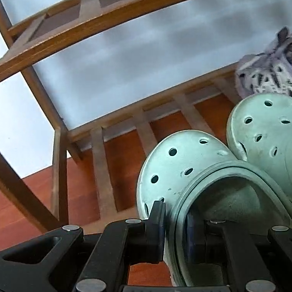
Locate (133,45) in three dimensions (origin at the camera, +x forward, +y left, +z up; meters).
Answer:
(0.419, 0.021, 0.151)

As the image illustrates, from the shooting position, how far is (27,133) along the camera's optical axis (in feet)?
1.53

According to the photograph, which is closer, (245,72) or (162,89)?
(245,72)

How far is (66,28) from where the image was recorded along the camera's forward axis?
173 mm

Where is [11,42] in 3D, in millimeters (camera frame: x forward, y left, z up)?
(347, 187, 137)

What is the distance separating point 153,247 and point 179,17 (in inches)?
15.20

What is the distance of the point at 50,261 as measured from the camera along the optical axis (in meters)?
0.07

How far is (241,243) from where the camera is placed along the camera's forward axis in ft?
0.27

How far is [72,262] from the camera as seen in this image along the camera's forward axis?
84 millimetres

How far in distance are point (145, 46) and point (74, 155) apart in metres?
0.21

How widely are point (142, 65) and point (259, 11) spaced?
0.22 metres

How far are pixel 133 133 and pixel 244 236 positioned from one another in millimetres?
413

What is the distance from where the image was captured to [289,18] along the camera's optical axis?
0.44 meters

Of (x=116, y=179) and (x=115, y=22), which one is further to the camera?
(x=116, y=179)

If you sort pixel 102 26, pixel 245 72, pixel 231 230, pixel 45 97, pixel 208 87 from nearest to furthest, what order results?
pixel 231 230, pixel 102 26, pixel 245 72, pixel 45 97, pixel 208 87

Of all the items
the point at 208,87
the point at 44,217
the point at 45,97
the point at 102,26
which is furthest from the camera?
the point at 208,87

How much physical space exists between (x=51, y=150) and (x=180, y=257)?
1.362 feet

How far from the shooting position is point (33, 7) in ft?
1.15

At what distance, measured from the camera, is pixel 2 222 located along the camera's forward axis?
0.44 m

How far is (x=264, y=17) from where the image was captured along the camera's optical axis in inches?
16.93

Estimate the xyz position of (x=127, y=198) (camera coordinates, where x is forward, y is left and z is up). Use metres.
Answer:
(0.391, 0.025, -0.071)

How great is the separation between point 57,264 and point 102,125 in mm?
392

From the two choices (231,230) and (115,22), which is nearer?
(231,230)
